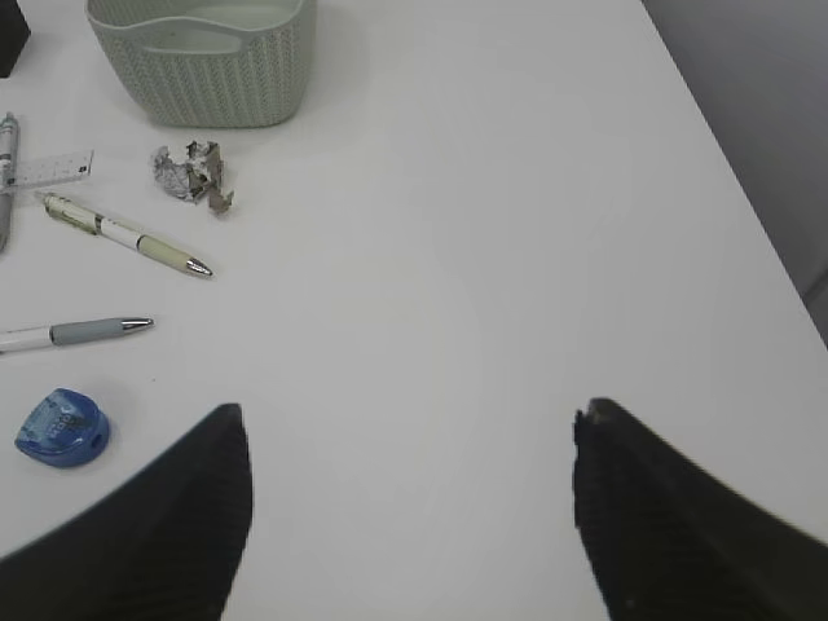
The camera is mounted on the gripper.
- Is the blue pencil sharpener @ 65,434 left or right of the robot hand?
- left
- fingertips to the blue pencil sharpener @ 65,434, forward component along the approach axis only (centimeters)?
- 17.3cm
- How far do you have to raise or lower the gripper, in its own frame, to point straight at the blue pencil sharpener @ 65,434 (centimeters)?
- down 13.1cm
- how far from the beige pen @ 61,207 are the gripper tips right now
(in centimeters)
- 40.3cm
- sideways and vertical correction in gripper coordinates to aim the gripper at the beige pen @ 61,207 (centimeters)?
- left 23.1cm; down 5.8cm
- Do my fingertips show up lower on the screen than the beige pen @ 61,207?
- yes
